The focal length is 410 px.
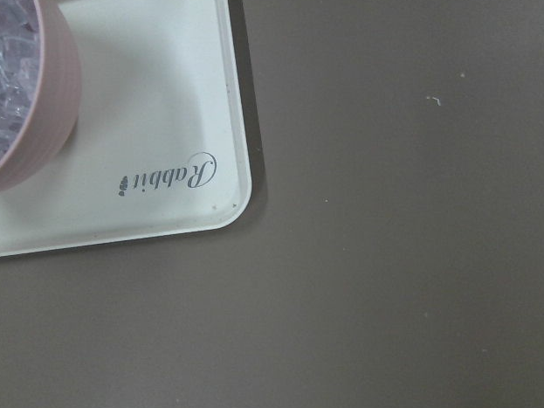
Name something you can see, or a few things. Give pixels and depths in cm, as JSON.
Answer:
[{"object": "white tray", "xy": [151, 107], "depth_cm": 34.0}, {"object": "pink bowl", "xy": [34, 107], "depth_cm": 25.3}]

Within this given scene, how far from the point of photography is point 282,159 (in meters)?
0.324

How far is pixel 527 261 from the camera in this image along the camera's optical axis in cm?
29.3

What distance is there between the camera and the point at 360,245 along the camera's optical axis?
0.313 metres

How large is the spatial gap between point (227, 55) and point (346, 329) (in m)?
0.236

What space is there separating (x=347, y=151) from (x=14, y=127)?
9.76 inches

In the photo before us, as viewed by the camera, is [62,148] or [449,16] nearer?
[449,16]

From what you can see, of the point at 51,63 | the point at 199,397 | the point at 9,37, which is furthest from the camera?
the point at 199,397

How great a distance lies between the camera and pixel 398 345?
1.009 feet

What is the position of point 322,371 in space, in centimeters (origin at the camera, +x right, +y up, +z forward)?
(4.0, -13.1, 31.7)

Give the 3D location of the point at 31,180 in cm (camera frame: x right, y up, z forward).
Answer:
(-21.1, 2.1, 35.7)

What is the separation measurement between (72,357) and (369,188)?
0.291 metres

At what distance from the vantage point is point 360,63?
1.035ft

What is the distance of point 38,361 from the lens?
0.357 meters

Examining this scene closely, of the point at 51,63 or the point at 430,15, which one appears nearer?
the point at 51,63

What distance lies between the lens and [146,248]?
34.2 centimetres

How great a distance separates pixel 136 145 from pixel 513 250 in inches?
12.03

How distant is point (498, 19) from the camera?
299 mm
